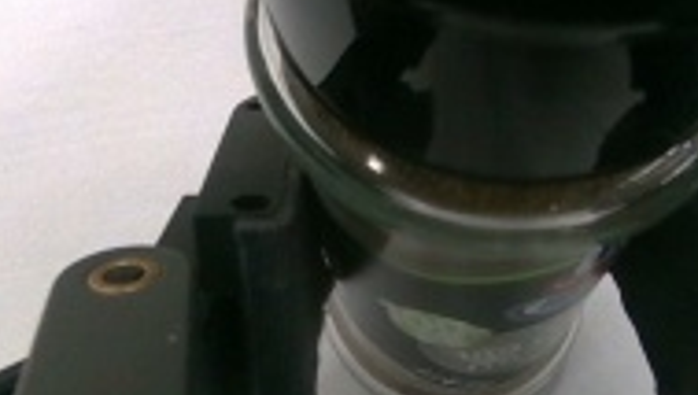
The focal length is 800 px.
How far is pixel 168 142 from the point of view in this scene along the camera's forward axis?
0.153 m

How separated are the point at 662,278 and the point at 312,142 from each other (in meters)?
0.037

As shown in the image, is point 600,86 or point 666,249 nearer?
point 600,86

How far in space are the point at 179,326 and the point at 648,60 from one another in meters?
0.031

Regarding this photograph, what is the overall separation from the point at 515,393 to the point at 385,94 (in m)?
0.084

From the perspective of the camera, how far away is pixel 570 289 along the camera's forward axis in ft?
0.234

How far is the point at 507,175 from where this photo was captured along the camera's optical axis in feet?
0.163

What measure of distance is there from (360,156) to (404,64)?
0.012 meters

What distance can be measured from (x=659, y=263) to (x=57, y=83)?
0.125 meters

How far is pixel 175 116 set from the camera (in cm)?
15.5

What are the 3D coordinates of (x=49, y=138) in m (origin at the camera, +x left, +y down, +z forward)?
(0.055, -0.011, 0.155)

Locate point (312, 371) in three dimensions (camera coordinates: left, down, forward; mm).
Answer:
(3, 15, 69)

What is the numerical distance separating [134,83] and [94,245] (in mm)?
34

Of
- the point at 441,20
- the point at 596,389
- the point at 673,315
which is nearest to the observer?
the point at 441,20

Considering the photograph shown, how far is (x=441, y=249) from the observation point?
0.184ft

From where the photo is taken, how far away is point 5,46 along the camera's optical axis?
0.165m

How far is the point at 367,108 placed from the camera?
0.048 metres

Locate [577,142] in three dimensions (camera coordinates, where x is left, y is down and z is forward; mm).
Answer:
(-13, -3, 46)

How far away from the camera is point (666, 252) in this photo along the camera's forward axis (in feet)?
0.233

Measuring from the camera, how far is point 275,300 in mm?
61

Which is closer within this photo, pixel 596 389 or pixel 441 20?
pixel 441 20

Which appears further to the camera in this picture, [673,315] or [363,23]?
[673,315]

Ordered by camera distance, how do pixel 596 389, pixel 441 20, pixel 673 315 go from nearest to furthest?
pixel 441 20, pixel 673 315, pixel 596 389
